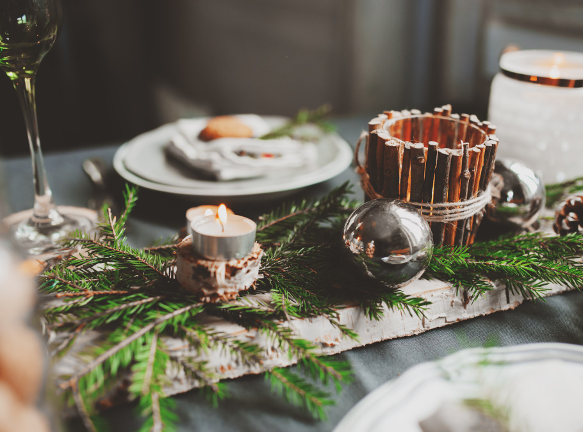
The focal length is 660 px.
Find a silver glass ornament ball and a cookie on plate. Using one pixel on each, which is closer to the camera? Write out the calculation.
Silver glass ornament ball: at (388, 241), depth ≈ 43.1 cm
Cookie on plate: at (225, 128), depth ≈ 71.4 cm
Comparison: 43.1 < 71.4
Closer: silver glass ornament ball
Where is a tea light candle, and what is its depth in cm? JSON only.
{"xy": [223, 235], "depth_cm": 41.5}
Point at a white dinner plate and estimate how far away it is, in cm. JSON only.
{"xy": [232, 189], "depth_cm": 59.9}
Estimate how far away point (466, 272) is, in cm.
47.1
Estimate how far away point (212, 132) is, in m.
0.71
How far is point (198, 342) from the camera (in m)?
0.41
